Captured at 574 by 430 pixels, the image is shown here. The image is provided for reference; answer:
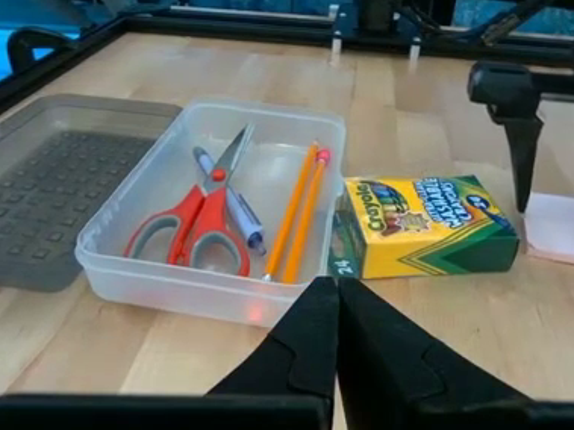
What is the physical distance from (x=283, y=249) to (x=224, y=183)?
71mm

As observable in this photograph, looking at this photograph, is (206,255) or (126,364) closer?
(126,364)

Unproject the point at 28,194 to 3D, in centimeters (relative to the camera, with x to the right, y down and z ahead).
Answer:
(-19.1, -1.5, 36.1)

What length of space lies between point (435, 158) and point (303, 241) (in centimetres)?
18.3

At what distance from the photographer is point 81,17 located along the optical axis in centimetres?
295.6

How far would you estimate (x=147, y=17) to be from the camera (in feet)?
2.500

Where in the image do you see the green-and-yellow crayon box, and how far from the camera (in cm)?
[423, 223], 30.5 cm

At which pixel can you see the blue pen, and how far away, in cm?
[238,212], 32.3 cm

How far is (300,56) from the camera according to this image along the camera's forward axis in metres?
0.673

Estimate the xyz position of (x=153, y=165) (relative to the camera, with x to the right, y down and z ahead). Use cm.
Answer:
(-9.8, -3.6, 36.1)

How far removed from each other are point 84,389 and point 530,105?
300 millimetres

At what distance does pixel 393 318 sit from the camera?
0.082 metres

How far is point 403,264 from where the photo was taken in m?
0.298

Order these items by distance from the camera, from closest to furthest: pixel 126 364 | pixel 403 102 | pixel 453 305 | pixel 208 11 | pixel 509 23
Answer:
pixel 126 364, pixel 453 305, pixel 403 102, pixel 509 23, pixel 208 11

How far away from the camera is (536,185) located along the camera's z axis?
0.403 m

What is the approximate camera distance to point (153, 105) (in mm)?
465

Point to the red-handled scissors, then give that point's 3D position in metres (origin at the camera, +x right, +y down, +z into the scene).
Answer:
(197, 220), at (-0.059, 0.004, 0.325)

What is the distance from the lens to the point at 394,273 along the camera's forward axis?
30.1 cm

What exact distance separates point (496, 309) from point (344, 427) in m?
0.125

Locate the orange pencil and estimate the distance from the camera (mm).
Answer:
[297, 249], 304 mm
